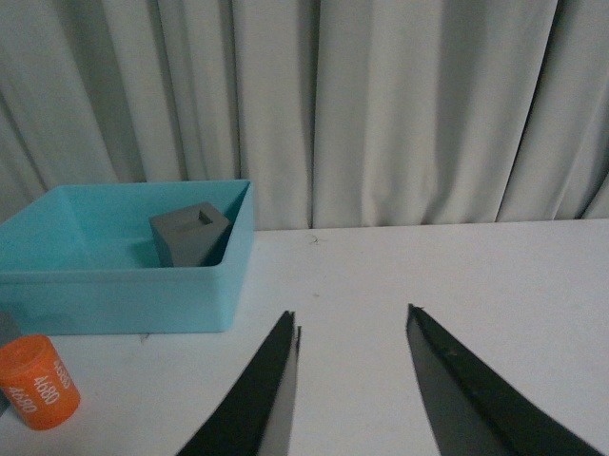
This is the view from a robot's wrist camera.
Tell me the distance from the viewpoint to pixel (145, 77). [centimeters] Tell me briefly.
Answer: The depth is 51.3 centimeters.
How far away does pixel (239, 122) sit from the point where this was shot in centimeters? Tell me briefly.
Answer: 55.8 centimeters, roughly.
From this vantage point, how far off is pixel (178, 106) in centimeters? Tell me briefly.
Answer: The depth is 53.6 centimeters.
Compare pixel (46, 219) with pixel (98, 339): which one is closer to the camera? Tell me briefly.
Answer: The closer one is pixel (98, 339).
